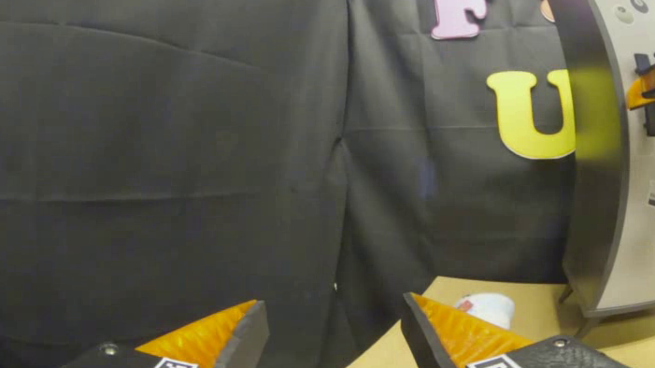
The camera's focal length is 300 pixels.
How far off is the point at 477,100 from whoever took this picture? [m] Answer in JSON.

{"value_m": 0.870}

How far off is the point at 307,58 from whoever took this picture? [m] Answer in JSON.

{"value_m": 0.944}

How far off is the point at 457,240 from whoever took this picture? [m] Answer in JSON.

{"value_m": 0.941}

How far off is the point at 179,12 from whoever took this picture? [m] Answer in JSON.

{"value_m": 0.565}

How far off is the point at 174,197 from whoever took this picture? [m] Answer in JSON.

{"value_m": 0.609}

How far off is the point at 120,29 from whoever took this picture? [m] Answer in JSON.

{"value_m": 0.455}

